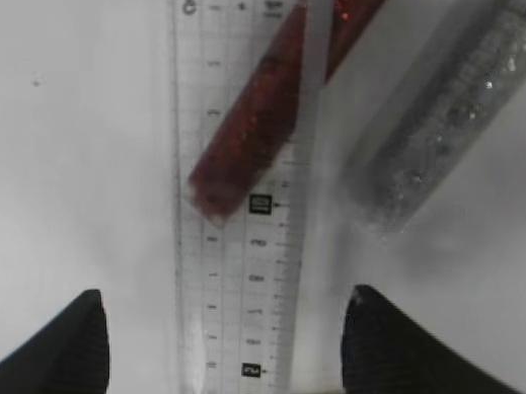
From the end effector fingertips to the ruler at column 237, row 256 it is 1.3 cm.
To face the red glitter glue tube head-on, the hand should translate 0.7 cm to the right and 4.5 cm up.
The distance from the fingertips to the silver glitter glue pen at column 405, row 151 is 5.5 cm.
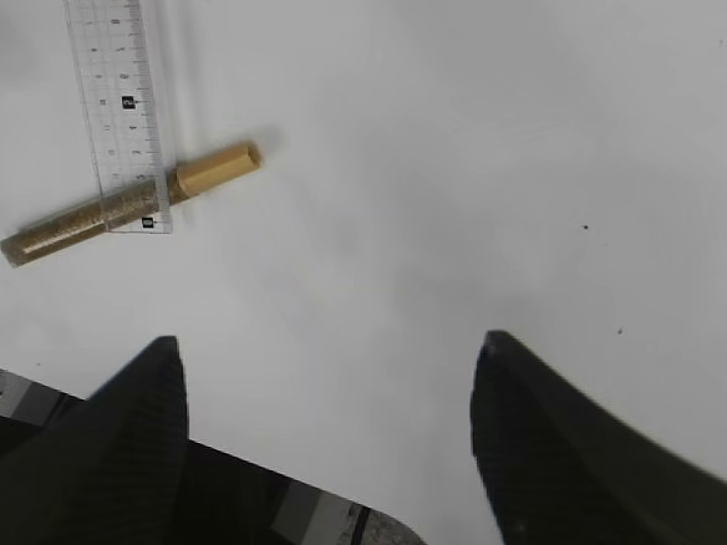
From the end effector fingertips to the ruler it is 17.0 cm.
